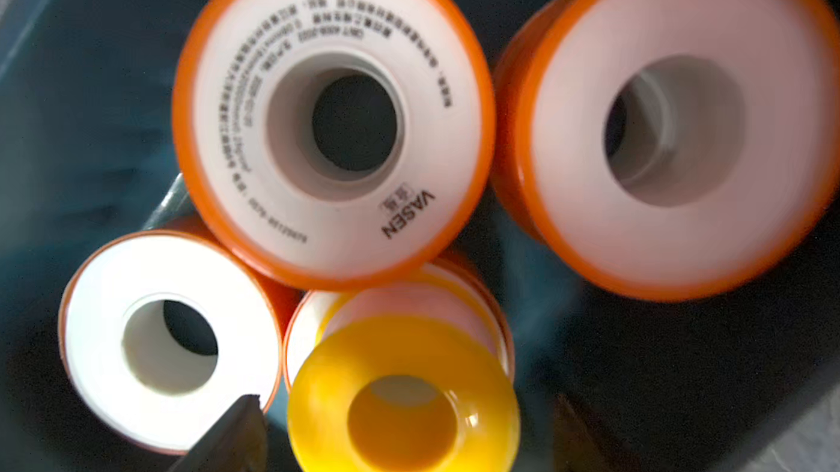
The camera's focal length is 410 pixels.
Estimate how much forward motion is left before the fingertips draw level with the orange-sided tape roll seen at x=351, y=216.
17mm
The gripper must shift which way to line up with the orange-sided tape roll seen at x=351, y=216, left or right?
Left
